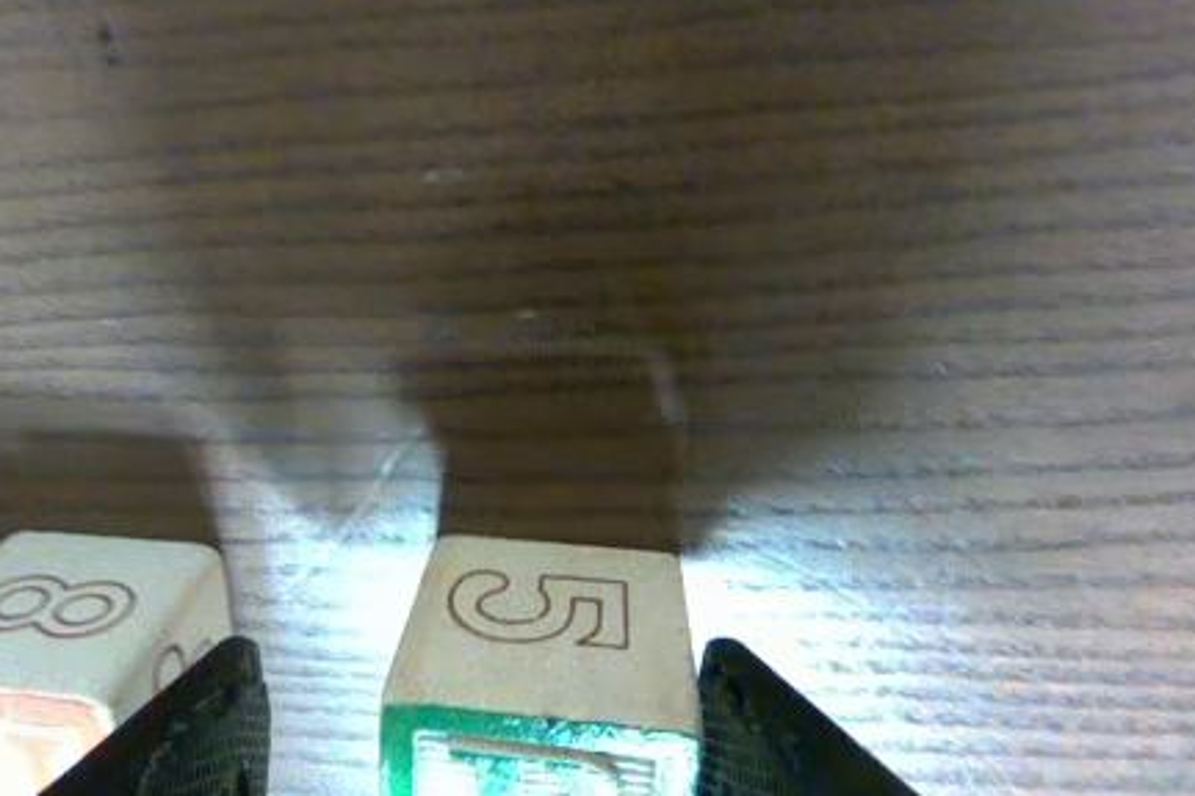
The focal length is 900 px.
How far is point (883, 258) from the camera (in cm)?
9.2
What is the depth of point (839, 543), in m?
0.104
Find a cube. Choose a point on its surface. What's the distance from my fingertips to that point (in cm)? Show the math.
Where the fingertips would meet: pixel (459, 692), depth ≈ 9.5 cm
Cube: pixel (538, 700), depth ≈ 8.3 cm
Forward = object depth - fingertip depth = 8.3 - 9.5 = -1.2 cm
Right of the fingertips ≈ 0.7 cm
Down from the fingertips ≈ -0.4 cm
Distance = √(forward² + right² + down²) = √((-1.2)² + 0.7² + (-0.4)²) = 1.4 cm
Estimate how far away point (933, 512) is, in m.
0.101
